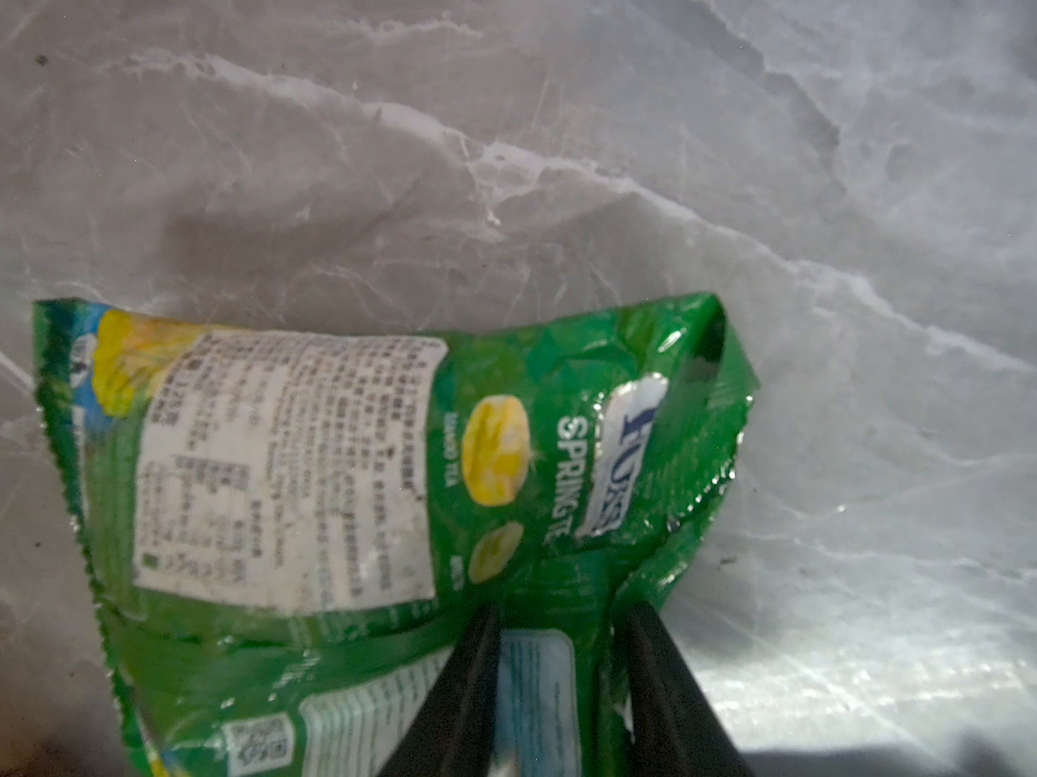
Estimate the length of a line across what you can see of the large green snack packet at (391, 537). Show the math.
True size ≈ 11.8 cm
Edges: (79, 540), (702, 535)
Size in the image = √((702 − 79)² + (540 − 535)²) = 623 px
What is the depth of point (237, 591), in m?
0.076
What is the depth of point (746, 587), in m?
0.097
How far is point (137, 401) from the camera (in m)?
0.077
